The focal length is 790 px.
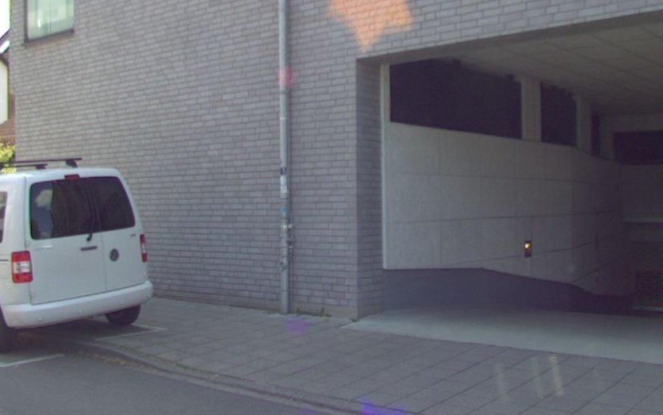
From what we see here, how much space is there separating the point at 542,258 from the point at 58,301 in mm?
8372

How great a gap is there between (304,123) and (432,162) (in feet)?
6.21

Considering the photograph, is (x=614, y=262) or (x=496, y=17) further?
(x=614, y=262)

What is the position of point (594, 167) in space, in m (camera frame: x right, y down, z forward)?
(5.49, -0.83, 16.93)

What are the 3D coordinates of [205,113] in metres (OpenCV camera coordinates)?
(-1.73, -1.25, 10.76)

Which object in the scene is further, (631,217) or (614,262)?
(631,217)

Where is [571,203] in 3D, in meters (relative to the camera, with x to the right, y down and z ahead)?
(4.28, -0.07, 14.45)

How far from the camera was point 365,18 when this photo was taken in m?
9.15

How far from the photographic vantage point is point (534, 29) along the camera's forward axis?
8.12 m

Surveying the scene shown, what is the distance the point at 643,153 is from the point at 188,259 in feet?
49.6

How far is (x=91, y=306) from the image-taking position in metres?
7.90

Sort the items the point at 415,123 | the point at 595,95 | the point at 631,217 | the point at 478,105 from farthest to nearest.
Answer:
the point at 631,217
the point at 595,95
the point at 478,105
the point at 415,123

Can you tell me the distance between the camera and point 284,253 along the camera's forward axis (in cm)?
993

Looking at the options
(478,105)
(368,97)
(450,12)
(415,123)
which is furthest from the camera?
(478,105)

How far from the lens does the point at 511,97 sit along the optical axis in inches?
499

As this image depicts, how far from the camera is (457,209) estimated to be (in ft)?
36.2

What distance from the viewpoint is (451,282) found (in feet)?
36.1

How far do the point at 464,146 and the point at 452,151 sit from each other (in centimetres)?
36

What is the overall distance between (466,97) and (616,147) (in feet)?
33.1

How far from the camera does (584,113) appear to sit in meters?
15.8

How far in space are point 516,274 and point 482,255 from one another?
131 cm

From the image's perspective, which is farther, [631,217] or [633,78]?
[631,217]

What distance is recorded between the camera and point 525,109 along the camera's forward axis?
13020mm
